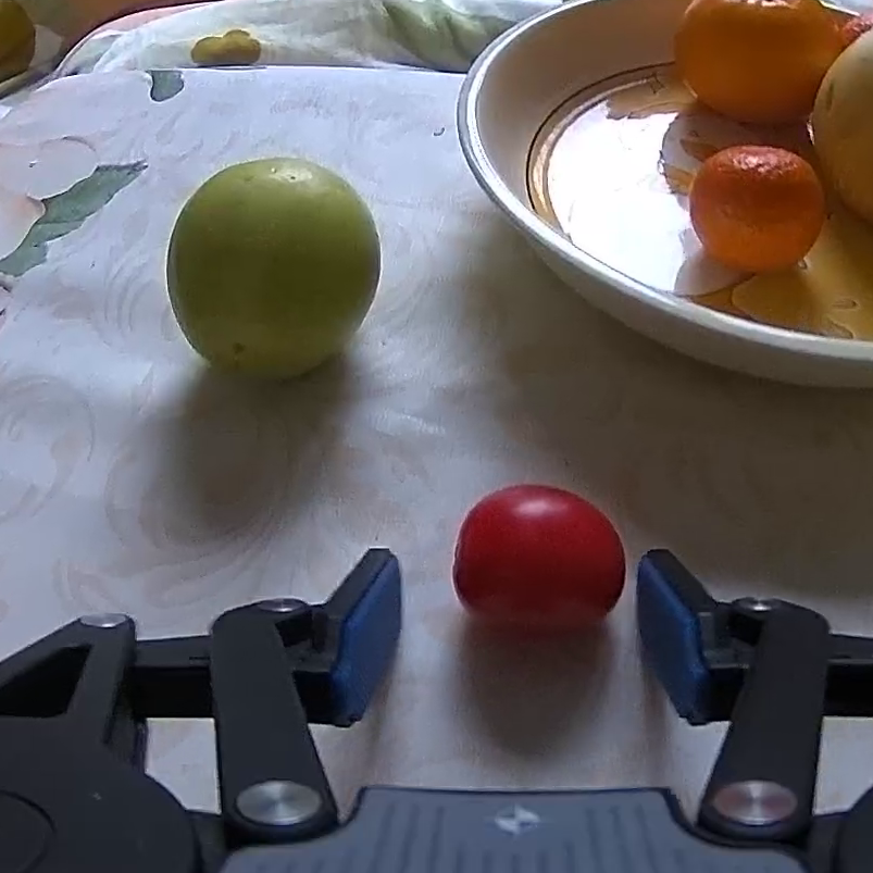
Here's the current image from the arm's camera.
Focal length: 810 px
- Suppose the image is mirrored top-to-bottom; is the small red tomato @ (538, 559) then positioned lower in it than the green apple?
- no
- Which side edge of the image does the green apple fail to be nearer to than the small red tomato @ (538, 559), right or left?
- right
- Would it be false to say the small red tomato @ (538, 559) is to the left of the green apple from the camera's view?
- yes
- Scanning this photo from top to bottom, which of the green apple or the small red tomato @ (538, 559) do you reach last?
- the small red tomato
